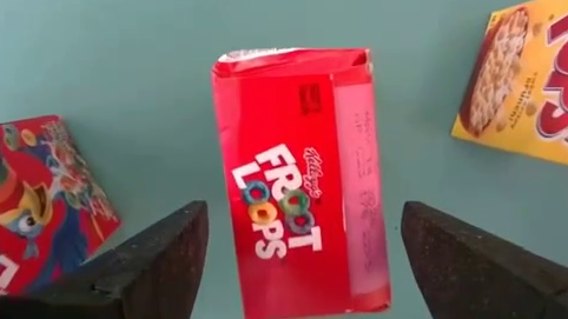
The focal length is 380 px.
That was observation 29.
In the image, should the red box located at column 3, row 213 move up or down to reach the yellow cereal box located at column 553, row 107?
up
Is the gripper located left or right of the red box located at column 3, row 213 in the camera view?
right
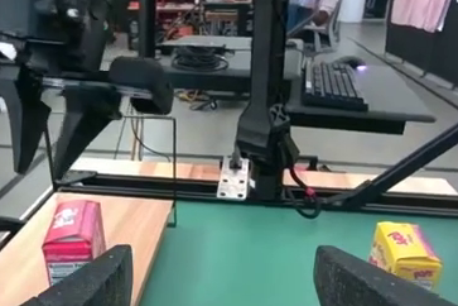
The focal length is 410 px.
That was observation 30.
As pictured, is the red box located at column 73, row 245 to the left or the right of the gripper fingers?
left
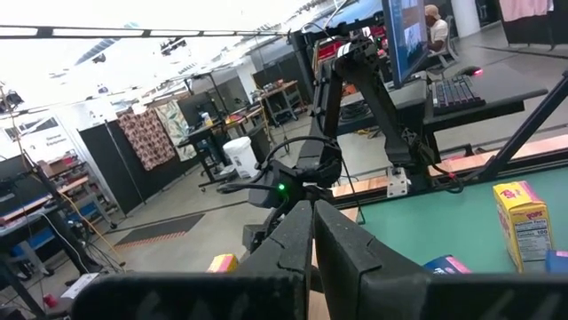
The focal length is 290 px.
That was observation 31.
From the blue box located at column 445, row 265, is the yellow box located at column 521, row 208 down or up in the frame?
up
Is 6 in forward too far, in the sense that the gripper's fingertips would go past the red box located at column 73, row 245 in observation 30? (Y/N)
N
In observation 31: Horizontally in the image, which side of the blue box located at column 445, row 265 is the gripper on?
left
